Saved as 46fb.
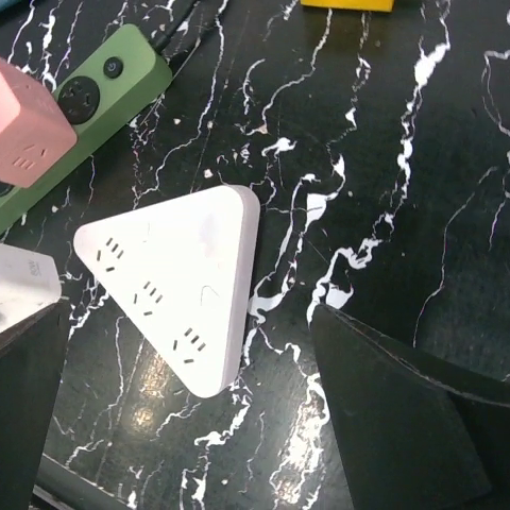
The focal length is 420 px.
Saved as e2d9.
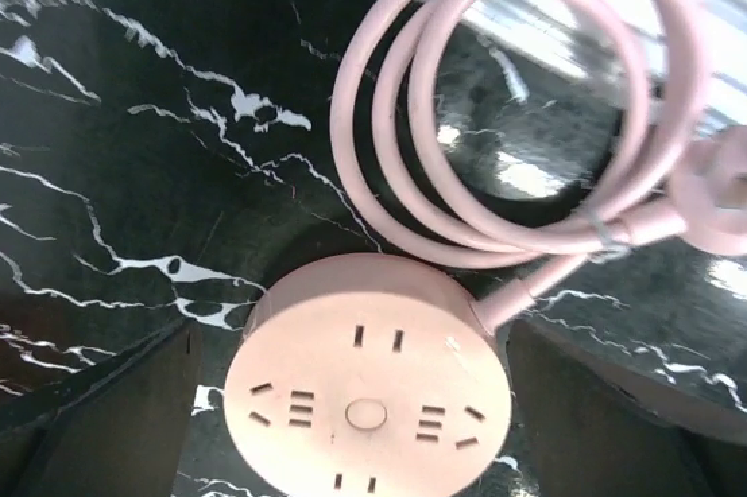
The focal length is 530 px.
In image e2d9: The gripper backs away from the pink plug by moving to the left.
